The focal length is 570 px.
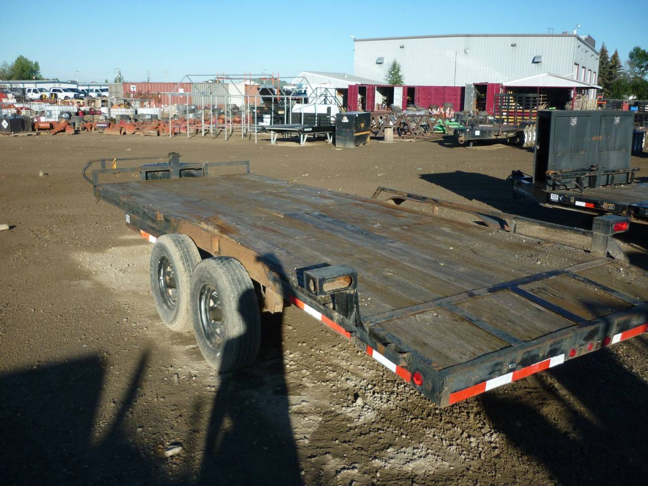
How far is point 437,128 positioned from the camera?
32.8 m

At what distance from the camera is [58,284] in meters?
6.45

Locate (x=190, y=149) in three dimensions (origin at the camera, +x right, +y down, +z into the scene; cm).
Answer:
(-529, -371, 2272)

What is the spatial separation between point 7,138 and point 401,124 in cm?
1902

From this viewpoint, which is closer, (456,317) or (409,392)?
(456,317)

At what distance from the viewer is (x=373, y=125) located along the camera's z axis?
99.4 ft

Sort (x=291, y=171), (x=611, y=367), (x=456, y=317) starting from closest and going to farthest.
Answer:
(x=456, y=317) → (x=611, y=367) → (x=291, y=171)

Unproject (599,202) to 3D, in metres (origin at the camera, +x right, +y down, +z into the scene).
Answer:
(3.69, -0.54, 7.66)

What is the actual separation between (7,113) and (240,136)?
19.3m

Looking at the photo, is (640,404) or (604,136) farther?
(604,136)

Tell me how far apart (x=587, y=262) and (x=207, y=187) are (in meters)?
4.59

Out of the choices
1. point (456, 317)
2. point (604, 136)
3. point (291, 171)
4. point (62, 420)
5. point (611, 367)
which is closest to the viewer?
point (456, 317)

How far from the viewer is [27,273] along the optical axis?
6.80 metres

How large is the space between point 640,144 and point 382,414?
19126 millimetres

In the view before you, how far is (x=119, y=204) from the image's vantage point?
6.16 metres

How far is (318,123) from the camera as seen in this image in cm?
2752

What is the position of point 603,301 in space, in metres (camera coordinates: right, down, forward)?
(1.66, 0.35, 3.39)

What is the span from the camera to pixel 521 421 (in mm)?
3852

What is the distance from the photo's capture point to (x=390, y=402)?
409cm

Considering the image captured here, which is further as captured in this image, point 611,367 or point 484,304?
point 611,367

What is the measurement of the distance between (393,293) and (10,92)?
70684 mm

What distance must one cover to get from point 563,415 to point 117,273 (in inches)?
202

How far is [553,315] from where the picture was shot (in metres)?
3.17
